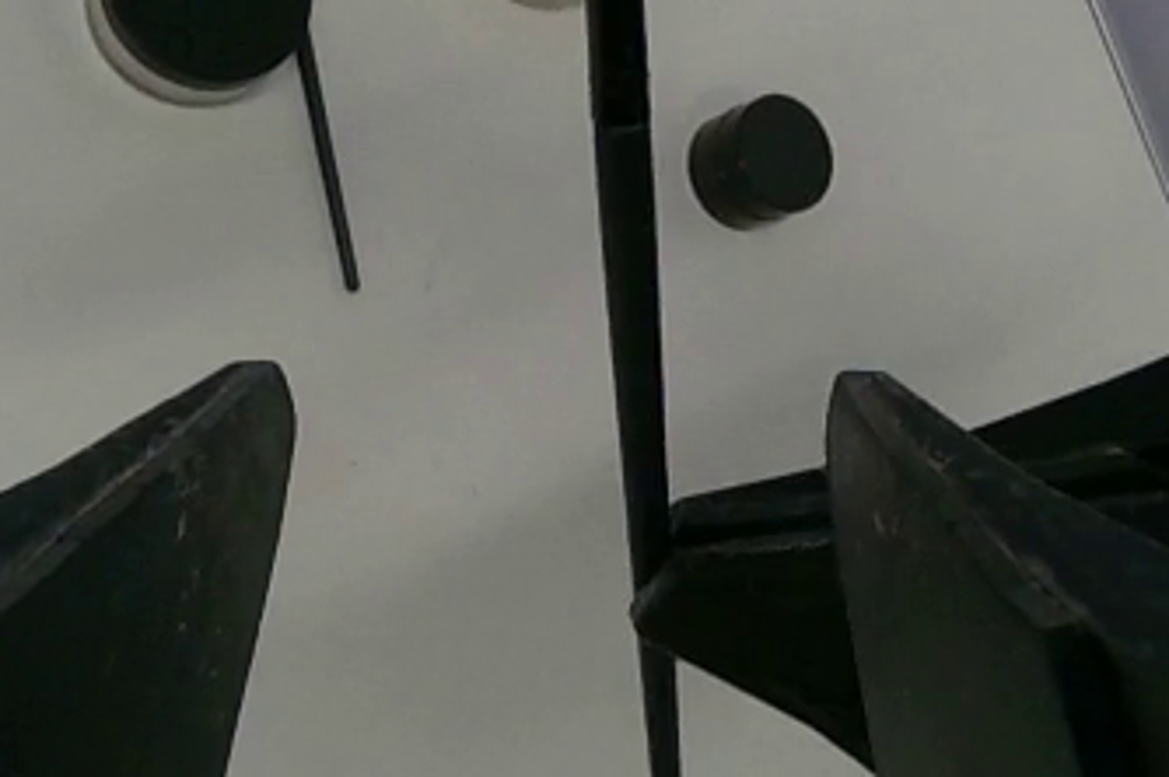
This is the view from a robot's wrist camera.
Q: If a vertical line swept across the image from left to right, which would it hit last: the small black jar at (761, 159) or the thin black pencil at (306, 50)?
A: the small black jar
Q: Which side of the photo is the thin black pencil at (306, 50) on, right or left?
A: left
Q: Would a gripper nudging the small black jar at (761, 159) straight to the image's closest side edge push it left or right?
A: right
